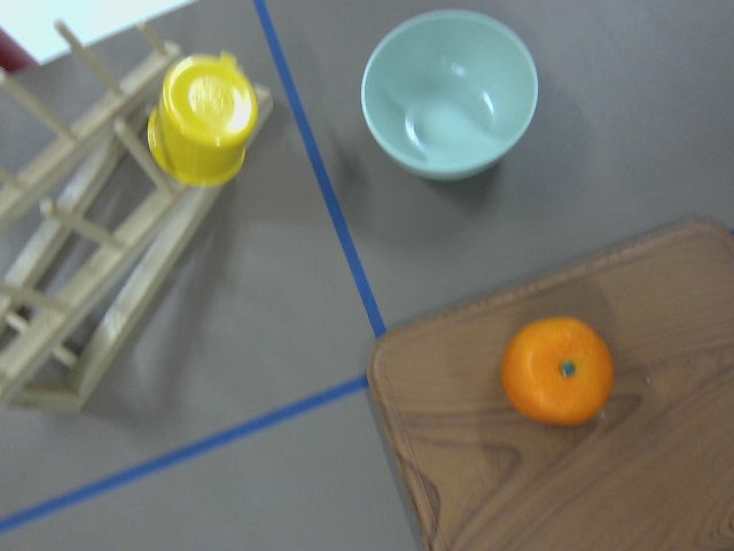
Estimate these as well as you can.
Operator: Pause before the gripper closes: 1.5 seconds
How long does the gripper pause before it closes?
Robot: 1.5 seconds
Operator: From the camera, how far is the yellow cup at (208, 115)?
Robot: 37.3cm.
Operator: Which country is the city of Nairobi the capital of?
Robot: Kenya
Operator: camera to the orange at (559, 370) distance pls
Robot: 34.6cm.
Operator: What depth would a depth sensor at the camera report for the point at (337, 116)?
Robot: 48.3cm.
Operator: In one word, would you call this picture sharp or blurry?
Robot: Blurry
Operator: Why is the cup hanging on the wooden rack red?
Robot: It's actually yellow.
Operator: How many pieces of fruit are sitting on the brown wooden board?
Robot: There is one piece of fruit on the board.
